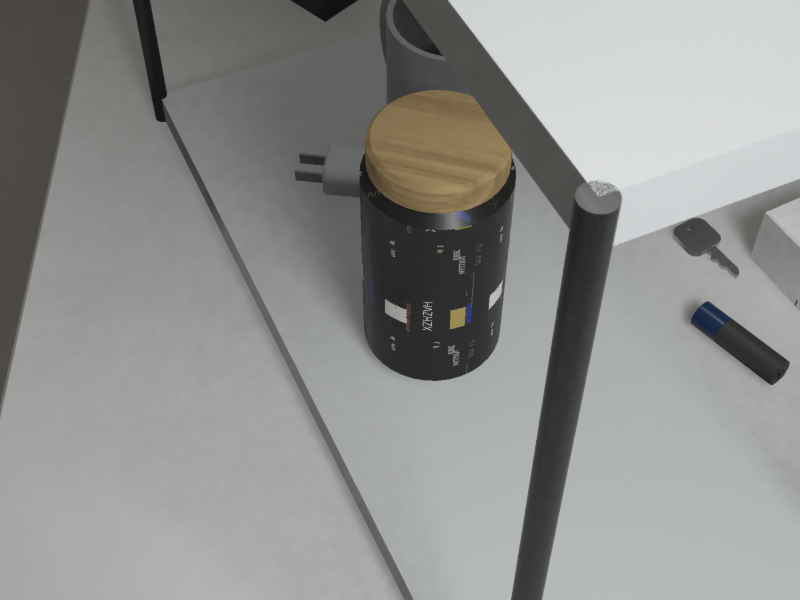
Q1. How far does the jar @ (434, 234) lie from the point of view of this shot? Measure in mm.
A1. Depth: 513 millimeters.

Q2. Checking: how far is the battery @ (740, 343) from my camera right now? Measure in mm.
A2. The battery @ (740, 343) sits about 618 millimeters away.

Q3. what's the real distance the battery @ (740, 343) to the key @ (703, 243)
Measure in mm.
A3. I get 73 millimeters.

